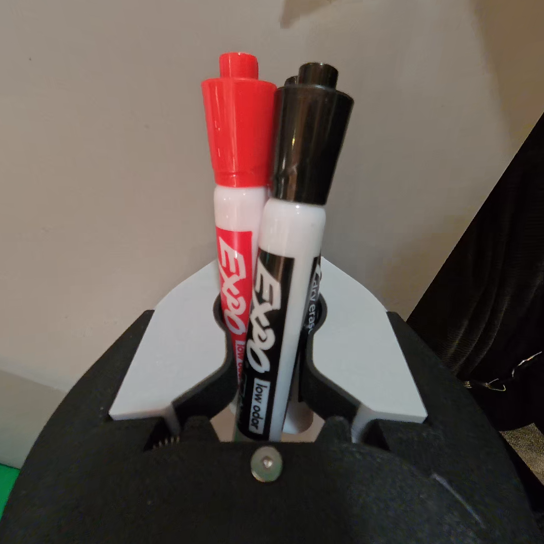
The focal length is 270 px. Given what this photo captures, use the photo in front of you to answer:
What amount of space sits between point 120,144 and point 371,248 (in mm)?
133

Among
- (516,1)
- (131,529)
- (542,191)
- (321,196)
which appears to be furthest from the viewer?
(542,191)

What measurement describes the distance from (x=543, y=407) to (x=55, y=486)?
12.62 inches

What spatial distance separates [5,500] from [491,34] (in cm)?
37.8

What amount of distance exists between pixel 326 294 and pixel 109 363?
73 millimetres

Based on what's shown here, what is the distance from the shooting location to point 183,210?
0.14 meters

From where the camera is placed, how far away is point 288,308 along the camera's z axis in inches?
2.83

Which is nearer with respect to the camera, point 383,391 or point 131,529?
point 131,529

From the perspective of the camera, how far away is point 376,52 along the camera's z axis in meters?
0.12

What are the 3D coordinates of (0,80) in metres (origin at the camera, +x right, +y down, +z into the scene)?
(-0.116, -0.081, 0.118)

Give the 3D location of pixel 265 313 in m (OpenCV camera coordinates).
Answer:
(-0.002, 0.012, 0.074)

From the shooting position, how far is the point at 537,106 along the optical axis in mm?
122

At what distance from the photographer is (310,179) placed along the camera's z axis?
0.06 meters

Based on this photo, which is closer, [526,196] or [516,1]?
[516,1]

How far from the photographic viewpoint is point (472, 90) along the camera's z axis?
0.12 meters

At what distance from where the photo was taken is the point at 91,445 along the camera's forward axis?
5.5cm

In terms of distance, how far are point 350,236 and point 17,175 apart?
0.17 metres

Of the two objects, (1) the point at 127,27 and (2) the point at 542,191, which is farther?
(2) the point at 542,191

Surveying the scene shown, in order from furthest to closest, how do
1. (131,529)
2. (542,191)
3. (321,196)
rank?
1. (542,191)
2. (321,196)
3. (131,529)

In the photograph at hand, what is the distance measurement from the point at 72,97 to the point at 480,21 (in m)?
0.17

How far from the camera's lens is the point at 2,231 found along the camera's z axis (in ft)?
0.46

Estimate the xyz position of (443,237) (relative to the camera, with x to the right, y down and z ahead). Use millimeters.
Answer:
(91, -18, 142)

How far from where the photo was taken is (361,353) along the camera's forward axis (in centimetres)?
7.7
